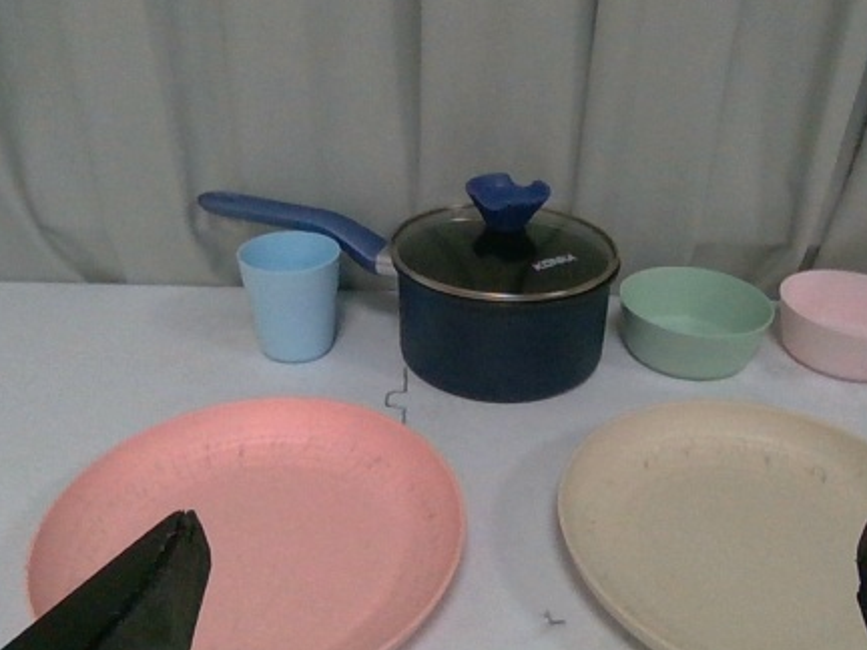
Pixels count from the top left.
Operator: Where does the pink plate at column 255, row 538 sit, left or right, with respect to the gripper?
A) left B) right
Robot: A) left
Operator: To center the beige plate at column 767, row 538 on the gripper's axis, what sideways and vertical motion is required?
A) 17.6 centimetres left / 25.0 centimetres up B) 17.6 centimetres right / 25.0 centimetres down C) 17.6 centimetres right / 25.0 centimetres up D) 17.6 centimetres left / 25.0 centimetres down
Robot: B) 17.6 centimetres right / 25.0 centimetres down
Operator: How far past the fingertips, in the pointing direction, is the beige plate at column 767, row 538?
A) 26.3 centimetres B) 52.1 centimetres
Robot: A) 26.3 centimetres
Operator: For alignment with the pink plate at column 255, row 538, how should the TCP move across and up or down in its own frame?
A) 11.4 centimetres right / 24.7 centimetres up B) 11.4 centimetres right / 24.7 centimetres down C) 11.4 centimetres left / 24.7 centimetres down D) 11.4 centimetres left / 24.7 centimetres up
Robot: C) 11.4 centimetres left / 24.7 centimetres down
